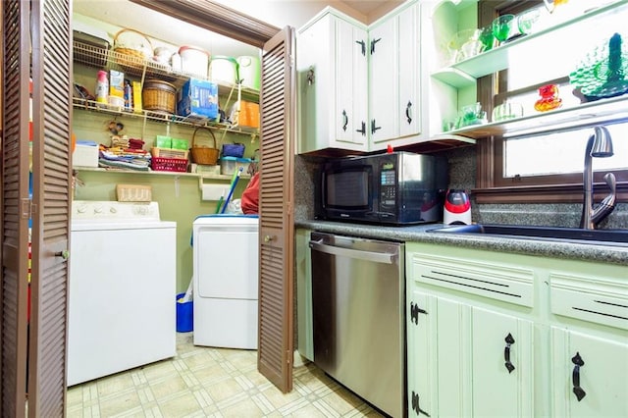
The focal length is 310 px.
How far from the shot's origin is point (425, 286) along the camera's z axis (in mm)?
1261

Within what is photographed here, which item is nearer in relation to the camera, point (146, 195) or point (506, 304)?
point (506, 304)

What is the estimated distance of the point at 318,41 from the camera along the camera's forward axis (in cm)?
183

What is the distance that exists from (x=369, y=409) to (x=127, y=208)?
7.35ft

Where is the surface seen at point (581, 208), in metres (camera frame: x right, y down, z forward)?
(1.20, 0.00, 1.37)

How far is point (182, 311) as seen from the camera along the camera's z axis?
8.14 ft

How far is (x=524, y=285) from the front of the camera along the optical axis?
0.98m

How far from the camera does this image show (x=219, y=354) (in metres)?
2.14

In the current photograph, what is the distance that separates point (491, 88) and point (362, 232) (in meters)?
1.11

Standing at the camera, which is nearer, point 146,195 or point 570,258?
point 570,258

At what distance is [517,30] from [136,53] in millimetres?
2461

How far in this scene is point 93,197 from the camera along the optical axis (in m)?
2.42

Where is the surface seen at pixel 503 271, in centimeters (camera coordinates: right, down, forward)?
(63, 21, 102)

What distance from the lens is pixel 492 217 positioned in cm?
164

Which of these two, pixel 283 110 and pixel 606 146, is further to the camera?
pixel 283 110

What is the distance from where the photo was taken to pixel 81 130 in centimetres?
240

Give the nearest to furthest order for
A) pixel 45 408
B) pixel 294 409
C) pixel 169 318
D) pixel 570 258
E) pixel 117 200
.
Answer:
pixel 570 258, pixel 45 408, pixel 294 409, pixel 169 318, pixel 117 200

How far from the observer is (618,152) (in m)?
1.34

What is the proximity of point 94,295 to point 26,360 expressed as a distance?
0.78m

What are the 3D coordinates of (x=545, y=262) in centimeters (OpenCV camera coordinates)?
(71, 16, 94)

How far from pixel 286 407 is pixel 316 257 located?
2.57 feet

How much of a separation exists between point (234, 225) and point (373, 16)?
2133 mm

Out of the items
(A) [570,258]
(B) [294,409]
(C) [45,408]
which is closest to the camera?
(A) [570,258]
